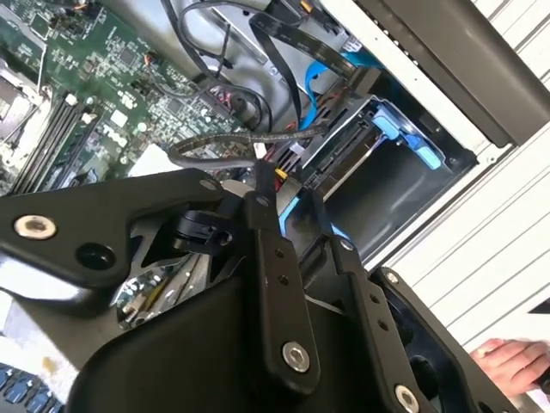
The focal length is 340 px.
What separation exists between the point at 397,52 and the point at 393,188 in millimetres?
110

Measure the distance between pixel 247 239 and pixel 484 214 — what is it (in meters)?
0.354

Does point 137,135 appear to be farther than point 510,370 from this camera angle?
No

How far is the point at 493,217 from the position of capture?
14.34 inches

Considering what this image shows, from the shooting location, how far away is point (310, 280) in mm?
121

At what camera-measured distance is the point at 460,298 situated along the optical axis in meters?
0.406

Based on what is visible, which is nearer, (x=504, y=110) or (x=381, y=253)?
(x=504, y=110)

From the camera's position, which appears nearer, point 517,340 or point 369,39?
point 369,39

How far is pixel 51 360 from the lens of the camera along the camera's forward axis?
6.0 cm

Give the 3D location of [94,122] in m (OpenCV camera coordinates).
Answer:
(-0.175, -0.081, 0.332)

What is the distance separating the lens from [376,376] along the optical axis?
0.070m

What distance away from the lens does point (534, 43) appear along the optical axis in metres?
0.300

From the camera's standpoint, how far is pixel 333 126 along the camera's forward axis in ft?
0.693

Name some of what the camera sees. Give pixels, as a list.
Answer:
- braided black wire [230, 138]

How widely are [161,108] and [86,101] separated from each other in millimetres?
73

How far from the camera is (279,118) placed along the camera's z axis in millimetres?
332

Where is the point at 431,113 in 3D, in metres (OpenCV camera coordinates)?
(0.082, -0.047, 0.175)

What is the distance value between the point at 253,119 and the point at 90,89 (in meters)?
0.160
